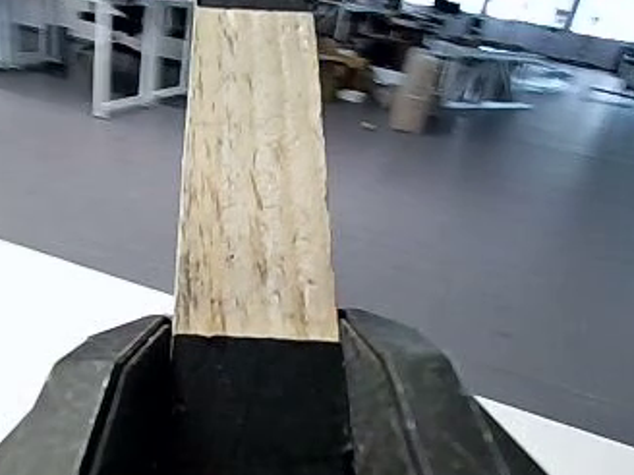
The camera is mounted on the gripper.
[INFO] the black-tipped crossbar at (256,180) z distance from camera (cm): 10.9
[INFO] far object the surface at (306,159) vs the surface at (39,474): surface at (306,159)
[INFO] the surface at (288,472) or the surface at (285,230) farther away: surface at (285,230)
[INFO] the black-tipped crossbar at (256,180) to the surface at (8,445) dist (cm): 6.4
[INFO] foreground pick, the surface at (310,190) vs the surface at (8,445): surface at (8,445)
